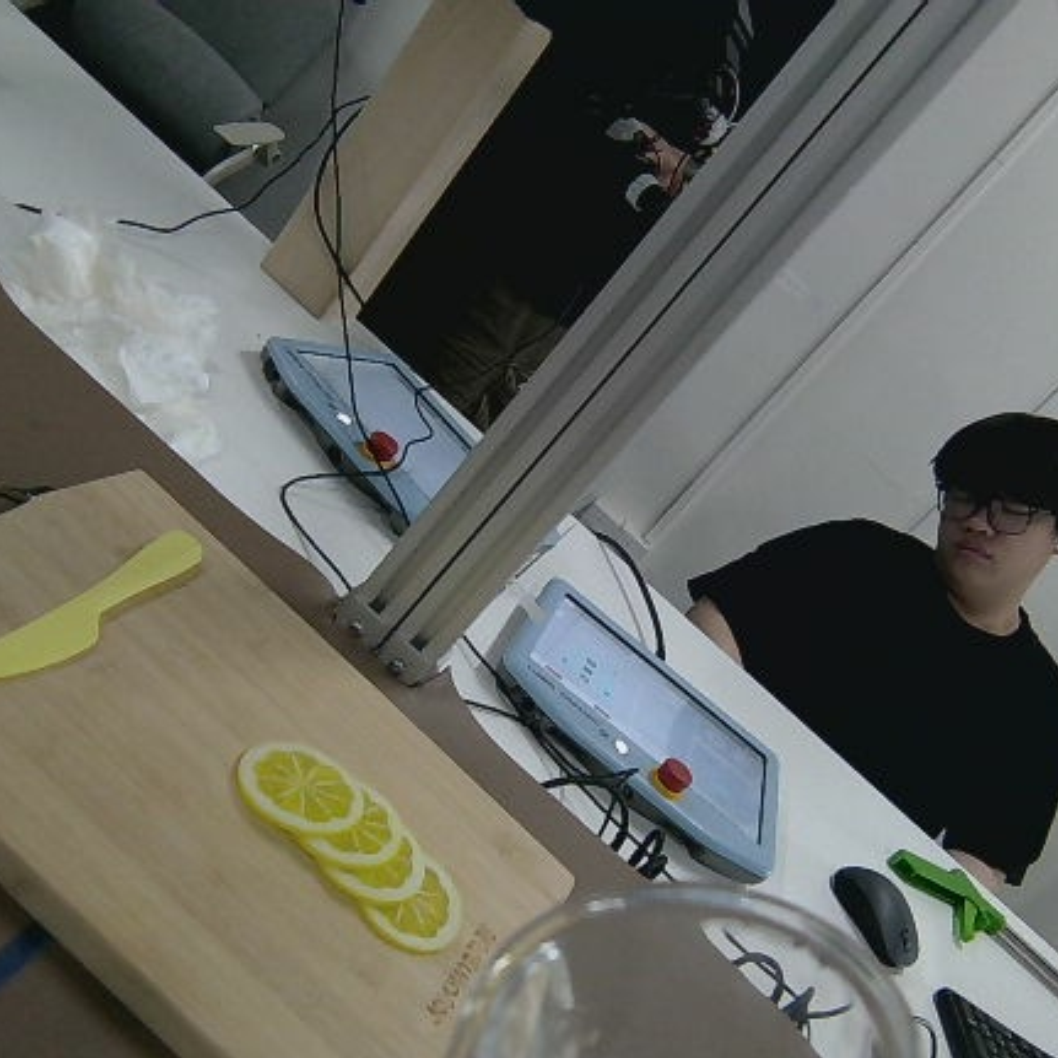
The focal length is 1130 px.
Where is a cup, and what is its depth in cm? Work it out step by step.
Position in the image: (664, 1029)
Edges: (455, 1030), (911, 1030)
Size in pixels = 911 - 455 = 456 px
Real size ~ 8.8 cm
Depth = focal length * real size / size in pixels = 1130 * 8.8 / 456 = 21.8 cm
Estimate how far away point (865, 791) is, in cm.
133.9
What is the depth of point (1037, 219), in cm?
224.8
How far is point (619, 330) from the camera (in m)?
0.575
